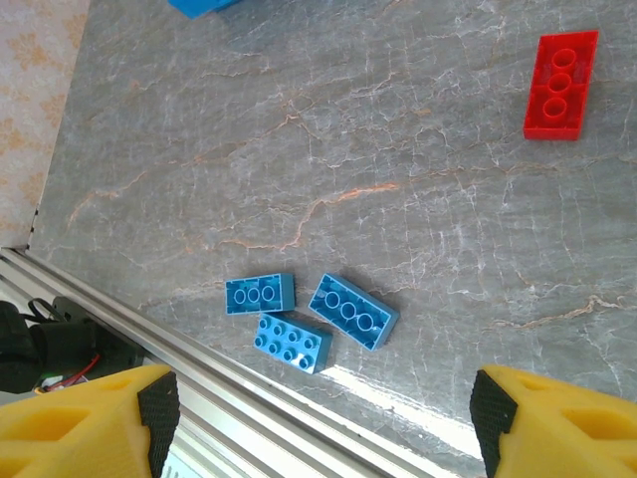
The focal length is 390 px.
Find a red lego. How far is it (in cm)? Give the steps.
Location: (560, 82)
Edges: (550, 140), (569, 33)
Size in the image = sqrt((569 - 550)^2 + (140 - 33)^2) = 109 px
Physical size ≈ 6.7 cm
Depth = focal length * physical size / size in the image = 390 * 6.7 / 109 = 24.0 cm
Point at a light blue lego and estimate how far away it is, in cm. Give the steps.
Location: (264, 293)
Edges: (258, 276), (260, 311)
Size in the image = sqrt((260 - 258)^2 + (311 - 276)^2) = 35 px
Physical size ≈ 3.1 cm
Depth = focal length * physical size / size in the image = 390 * 3.1 / 35 = 34.5 cm
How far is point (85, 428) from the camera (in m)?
0.06
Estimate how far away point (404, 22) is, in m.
0.33
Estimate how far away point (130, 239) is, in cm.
47.8
